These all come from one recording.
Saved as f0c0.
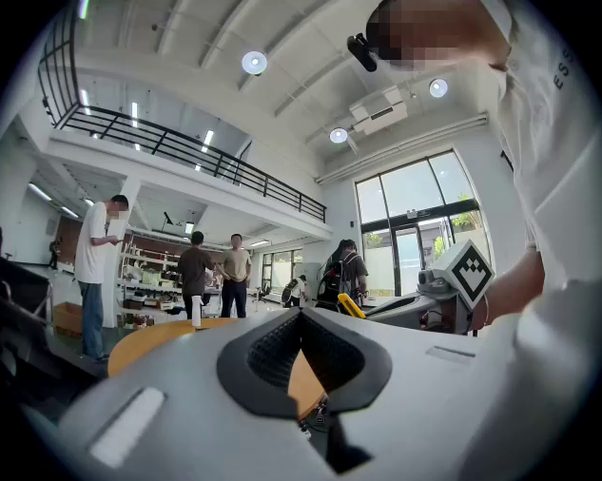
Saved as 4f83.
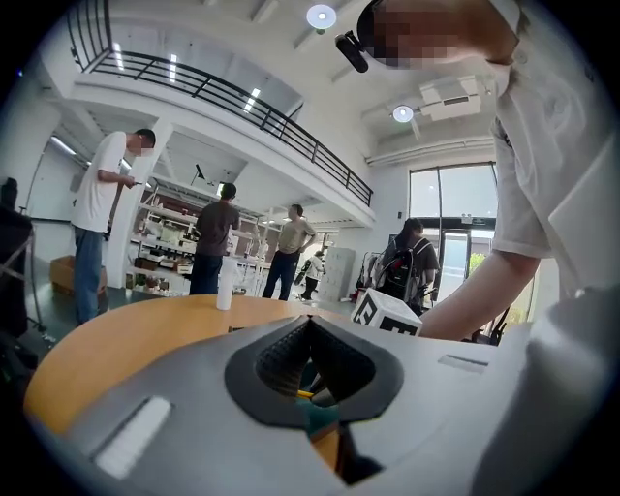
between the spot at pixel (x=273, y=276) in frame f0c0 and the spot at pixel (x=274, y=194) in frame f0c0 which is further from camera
spot at pixel (x=273, y=276) in frame f0c0
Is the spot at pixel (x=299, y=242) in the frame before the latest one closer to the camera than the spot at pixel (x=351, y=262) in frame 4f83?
No.
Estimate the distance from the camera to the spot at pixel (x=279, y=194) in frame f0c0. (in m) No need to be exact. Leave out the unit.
3.8
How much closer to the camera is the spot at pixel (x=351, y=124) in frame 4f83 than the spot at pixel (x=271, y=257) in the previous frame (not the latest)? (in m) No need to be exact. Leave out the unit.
3.1
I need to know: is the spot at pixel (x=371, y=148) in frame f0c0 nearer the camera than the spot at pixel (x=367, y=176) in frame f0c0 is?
Yes.
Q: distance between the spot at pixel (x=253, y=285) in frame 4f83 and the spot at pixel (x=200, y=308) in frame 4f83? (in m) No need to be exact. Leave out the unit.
2.2
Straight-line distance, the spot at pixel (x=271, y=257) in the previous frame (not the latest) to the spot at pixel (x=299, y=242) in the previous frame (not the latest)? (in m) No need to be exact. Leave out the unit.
1.7
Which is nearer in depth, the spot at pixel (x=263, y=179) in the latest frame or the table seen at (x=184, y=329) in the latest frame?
table seen at (x=184, y=329) in the latest frame
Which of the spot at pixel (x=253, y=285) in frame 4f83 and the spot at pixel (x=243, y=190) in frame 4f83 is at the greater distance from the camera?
spot at pixel (x=243, y=190) in frame 4f83
